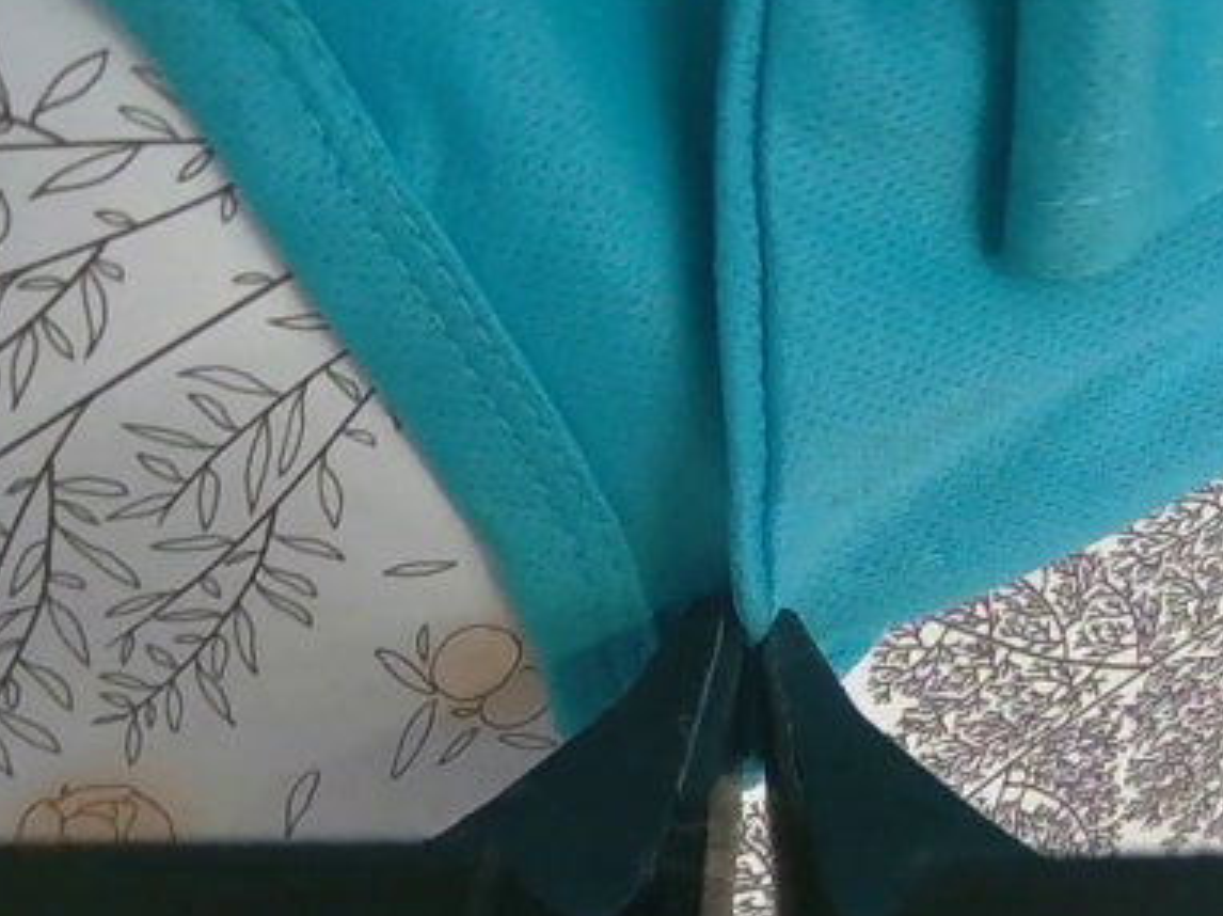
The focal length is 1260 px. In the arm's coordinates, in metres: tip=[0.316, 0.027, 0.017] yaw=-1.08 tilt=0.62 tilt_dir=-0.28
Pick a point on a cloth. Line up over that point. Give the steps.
Cloth: at (834, 139)
Going straight down, the gripper lands at: (727, 611)
Error right in the image ≈ 0.007 m
Error up in the image ≈ 0.058 m
Image right, in the arm's axes = (cos(yaw), sin(yaw)) = (cos(-1.08), sin(-1.08)) = (0.471, -0.882)
Image up, in the arm's axes = (-sin(yaw), cos(yaw)) = (0.882, 0.471)
Move = error right × image right + error up × image up = 0.007 × (0.471, -0.882) + 0.058 × (0.882, 0.471) = (0.054, 0.021) m
New position = tip + move = (0.316, 0.027) + (0.054, 0.021) = (0.370, 0.048) m
Distance to move = √(0.054² + 0.021²) = 0.058 m
Lined up before the move (within 0.02 m)? 0.058 ≥ 0.02, so no
